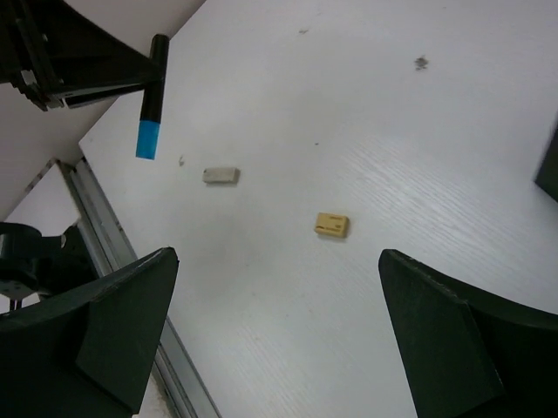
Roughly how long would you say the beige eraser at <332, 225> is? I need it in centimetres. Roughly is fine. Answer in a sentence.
The actual length of the beige eraser at <332, 225> is close to 3cm.
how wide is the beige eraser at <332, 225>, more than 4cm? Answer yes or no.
No
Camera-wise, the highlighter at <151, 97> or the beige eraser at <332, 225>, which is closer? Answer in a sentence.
From the camera's viewpoint, the closer of the highlighter at <151, 97> and the beige eraser at <332, 225> is the highlighter.
